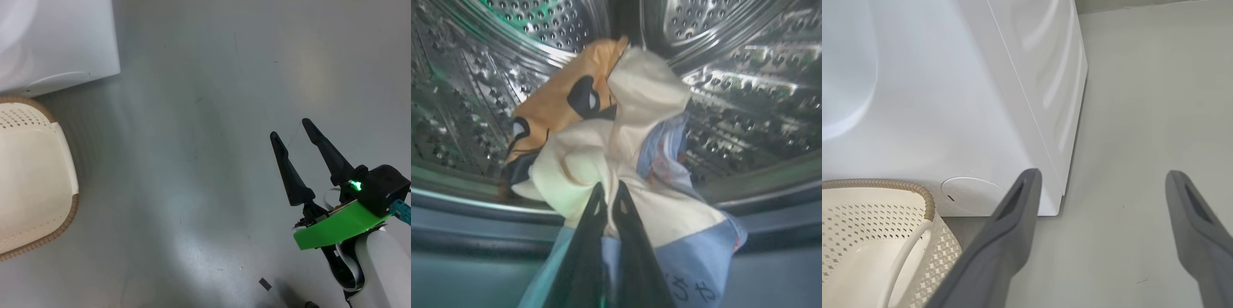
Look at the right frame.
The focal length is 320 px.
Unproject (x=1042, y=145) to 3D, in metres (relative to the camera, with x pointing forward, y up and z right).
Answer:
(0.405, 0.010, 0.019)

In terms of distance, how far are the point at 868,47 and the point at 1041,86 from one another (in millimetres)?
188

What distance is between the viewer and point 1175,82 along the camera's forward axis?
0.59 metres

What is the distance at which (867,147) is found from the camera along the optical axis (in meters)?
0.43

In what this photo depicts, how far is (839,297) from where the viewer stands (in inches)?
21.30

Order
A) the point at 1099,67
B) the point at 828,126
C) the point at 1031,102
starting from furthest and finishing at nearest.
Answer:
the point at 1099,67 → the point at 828,126 → the point at 1031,102

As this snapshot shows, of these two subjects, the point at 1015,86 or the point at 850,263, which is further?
the point at 850,263

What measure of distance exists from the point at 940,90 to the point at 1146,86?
1.449ft

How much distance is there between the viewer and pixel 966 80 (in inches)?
11.94

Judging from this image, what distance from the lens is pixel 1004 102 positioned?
1.040 feet

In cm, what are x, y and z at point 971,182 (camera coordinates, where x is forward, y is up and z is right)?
(44.1, -3.7, -7.2)

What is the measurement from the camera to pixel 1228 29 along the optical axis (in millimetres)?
638

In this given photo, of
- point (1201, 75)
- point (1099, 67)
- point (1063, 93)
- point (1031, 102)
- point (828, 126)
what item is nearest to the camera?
point (1031, 102)

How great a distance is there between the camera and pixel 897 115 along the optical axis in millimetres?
366

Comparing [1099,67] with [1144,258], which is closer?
[1144,258]

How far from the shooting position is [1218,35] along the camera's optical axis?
638 millimetres

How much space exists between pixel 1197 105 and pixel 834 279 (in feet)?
2.21

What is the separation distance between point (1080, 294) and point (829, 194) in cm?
38.7

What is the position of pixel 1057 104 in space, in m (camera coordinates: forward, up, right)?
(0.468, 0.074, 0.046)

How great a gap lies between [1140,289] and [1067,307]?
94 mm

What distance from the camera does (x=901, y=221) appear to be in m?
0.52

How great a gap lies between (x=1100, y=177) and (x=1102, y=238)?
0.10 metres

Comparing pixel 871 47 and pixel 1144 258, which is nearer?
pixel 871 47
